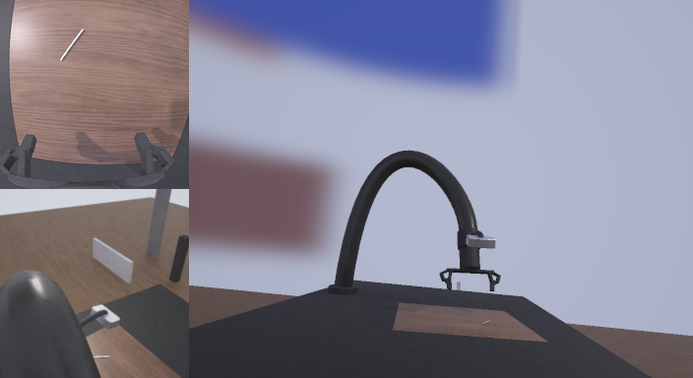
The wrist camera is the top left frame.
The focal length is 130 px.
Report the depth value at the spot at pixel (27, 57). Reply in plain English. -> Estimated at 6.4 inches.
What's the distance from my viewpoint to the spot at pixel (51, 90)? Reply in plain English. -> 7.0 inches.
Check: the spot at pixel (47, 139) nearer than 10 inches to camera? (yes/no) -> Yes.
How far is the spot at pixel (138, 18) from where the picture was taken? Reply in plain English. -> Around 6.2 inches.
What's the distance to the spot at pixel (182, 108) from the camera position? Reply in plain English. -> It's about 7.7 inches away.
